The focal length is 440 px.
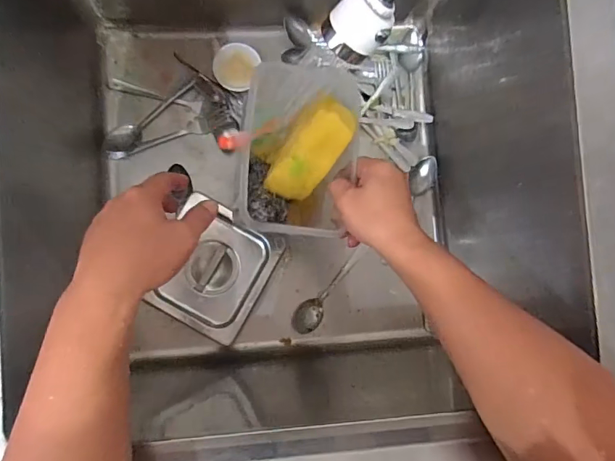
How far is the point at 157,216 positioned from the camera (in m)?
0.334

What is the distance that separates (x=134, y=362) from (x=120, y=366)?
0.363 metres

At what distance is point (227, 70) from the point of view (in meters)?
0.660

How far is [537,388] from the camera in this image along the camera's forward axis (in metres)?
0.330

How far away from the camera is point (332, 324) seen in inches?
40.61

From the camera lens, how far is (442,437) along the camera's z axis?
14.88 inches

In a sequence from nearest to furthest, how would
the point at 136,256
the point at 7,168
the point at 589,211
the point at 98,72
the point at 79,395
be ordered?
1. the point at 79,395
2. the point at 136,256
3. the point at 589,211
4. the point at 7,168
5. the point at 98,72

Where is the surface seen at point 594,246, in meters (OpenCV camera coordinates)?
(0.252, 0.015, 0.407)

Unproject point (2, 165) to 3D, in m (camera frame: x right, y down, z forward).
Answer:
(-0.333, -0.071, 0.460)

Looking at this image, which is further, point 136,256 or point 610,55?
point 610,55

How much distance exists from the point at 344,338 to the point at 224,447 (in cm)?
34.5

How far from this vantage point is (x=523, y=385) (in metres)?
0.337

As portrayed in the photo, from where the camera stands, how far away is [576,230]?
41.9 cm

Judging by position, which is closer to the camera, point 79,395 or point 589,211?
point 79,395

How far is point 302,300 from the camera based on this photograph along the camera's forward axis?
0.663m

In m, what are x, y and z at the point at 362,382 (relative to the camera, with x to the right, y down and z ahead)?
(0.081, 0.229, 0.668)

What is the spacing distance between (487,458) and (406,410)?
0.300 meters

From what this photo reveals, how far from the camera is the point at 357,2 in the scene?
14.29 inches

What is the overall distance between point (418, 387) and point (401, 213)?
0.358 meters

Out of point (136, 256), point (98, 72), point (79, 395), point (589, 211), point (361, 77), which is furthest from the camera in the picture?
point (361, 77)

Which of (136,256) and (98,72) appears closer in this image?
(136,256)

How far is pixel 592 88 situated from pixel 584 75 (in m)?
0.014

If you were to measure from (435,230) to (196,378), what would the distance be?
42.8 centimetres
